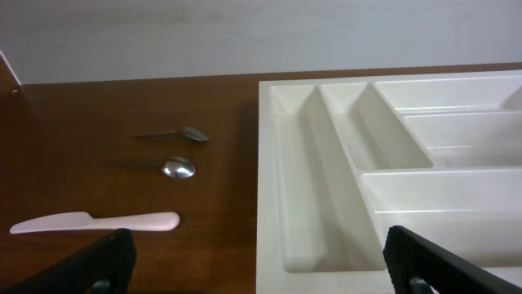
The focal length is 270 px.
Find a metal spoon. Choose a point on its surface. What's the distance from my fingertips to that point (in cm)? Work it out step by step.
Where the fingertips would meet: at (259, 241), depth ≈ 9.5 cm
Metal spoon: at (178, 168), depth ≈ 32.7 cm
Ahead = object depth - fingertip depth = 32.7 - 9.5 = 23.2 cm
Right of the fingertips ≈ -10.2 cm
Down from the fingertips ≈ -0.8 cm
Straight-line distance = √(ahead² + right² + down²) = √(23.2² + (-10.2)² + (-0.8)²) = 25.4 cm
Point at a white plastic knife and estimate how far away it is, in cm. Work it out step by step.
Pixel: (71, 220)
Opposite edges: (19, 223), (178, 220)
Apparent size = √((178 - 19)² + (223 - 220)²) = 159 px
Physical size ≈ 17.5 cm
Depth = focal length · physical size / apparent size = 270 · 17.5 / 159 = 29.7 cm
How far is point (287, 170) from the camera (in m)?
0.33
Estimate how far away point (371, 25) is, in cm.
52.0
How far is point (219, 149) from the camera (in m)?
0.37
